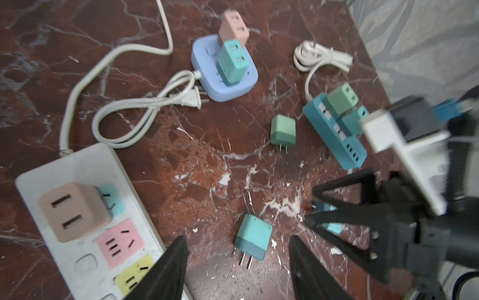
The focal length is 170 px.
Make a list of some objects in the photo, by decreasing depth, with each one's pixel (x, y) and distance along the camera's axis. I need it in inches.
1. blue power strip: [348, 151], 13.4 in
2. teal plug adapter: [349, 123], 12.8 in
3. teal plug adapter: [343, 98], 12.2 in
4. teal plug adapter: [283, 131], 11.6 in
5. blue power strip: [206, 50], 10.6 in
6. pink plug adapter: [232, 26], 9.5 in
7. teal plug adapter: [253, 237], 9.2 in
8. teal plug adapter: [233, 63], 9.0 in
9. white power strip: [85, 270], 6.4 in
10. pink plug adapter: [73, 210], 5.3 in

